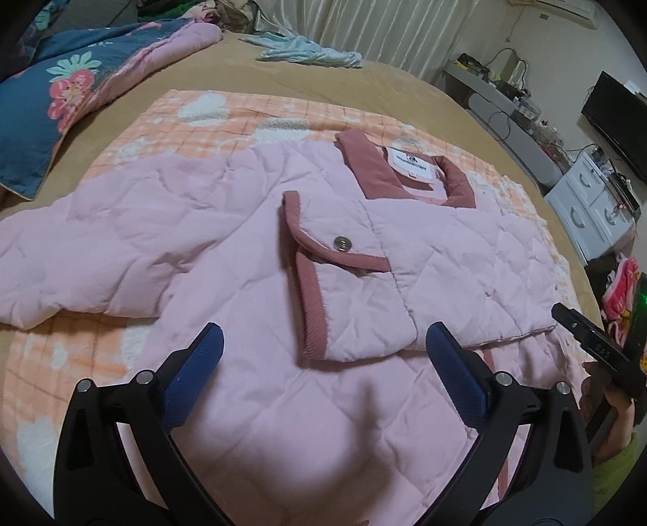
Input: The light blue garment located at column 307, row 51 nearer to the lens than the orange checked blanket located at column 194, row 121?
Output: nope
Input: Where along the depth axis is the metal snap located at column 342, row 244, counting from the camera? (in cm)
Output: 18.9 cm
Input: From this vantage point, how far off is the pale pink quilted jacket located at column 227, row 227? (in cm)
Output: 19.5 cm
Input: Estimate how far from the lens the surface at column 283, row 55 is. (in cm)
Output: 64.5 cm
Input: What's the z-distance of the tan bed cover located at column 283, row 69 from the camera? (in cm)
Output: 59.6 cm
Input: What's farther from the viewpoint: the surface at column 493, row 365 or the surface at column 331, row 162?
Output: the surface at column 331, row 162
